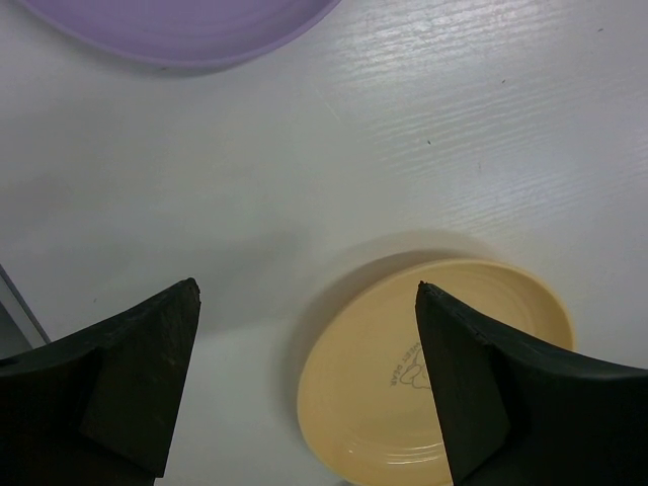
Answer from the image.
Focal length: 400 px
Q1. To move the loose lilac plate @ (173, 24) away from the middle of the image, do I slide it left or right?
[1] right
[2] left
A1. 2

Q2. Which side of the frame should the arm head for if it wants to avoid the loose lilac plate @ (173, 24): right or left?
[1] left
[2] right
A2. 2

